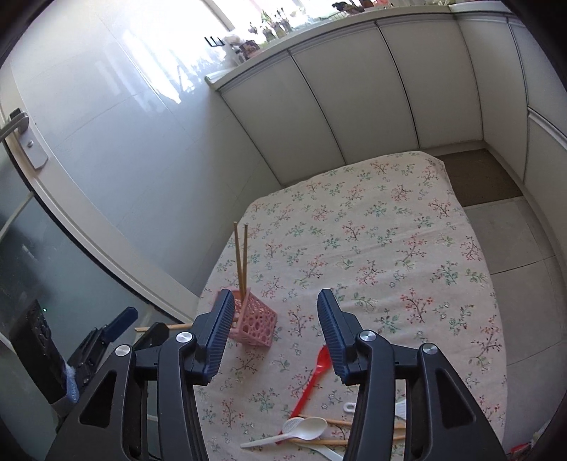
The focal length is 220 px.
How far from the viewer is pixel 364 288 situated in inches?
13.40

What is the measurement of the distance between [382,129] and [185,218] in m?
0.916

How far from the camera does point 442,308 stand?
0.795ft

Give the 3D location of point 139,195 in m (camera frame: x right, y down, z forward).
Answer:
(-0.397, -0.128, 0.527)

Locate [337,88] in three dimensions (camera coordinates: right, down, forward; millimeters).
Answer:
(261, -648, 739)

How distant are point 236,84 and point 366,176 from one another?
0.769 metres

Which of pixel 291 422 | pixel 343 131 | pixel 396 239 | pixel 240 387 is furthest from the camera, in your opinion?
pixel 343 131

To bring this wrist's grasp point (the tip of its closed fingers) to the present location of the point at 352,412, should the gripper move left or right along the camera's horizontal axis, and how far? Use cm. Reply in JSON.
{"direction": "right", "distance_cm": 10.3}

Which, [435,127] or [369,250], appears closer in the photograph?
[369,250]

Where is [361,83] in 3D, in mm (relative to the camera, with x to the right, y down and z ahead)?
(355, -655, 692)

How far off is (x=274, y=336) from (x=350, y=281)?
0.557ft

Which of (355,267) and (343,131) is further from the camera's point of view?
(343,131)

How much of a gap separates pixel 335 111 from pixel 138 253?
0.928 metres

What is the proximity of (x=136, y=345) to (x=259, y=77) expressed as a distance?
1039 mm

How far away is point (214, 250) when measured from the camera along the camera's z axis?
75.8cm

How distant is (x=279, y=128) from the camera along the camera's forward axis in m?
0.972

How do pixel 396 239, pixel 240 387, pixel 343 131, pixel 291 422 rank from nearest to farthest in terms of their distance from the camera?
pixel 291 422
pixel 240 387
pixel 396 239
pixel 343 131

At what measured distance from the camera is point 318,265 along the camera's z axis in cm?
43.1

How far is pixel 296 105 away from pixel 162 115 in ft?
1.909

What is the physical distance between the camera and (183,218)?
663 mm

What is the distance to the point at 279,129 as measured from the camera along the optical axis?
3.198ft

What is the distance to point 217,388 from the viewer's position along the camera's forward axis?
33.7 cm

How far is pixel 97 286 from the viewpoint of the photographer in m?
0.319

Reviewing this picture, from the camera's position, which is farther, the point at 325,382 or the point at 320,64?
the point at 320,64

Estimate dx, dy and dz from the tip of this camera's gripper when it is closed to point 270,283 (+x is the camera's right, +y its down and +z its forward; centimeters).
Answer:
(-1.4, 5.8, 33.4)

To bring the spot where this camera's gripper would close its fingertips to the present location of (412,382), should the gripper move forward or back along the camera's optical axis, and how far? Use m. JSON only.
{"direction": "back", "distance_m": 0.070}

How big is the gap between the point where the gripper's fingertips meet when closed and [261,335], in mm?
249
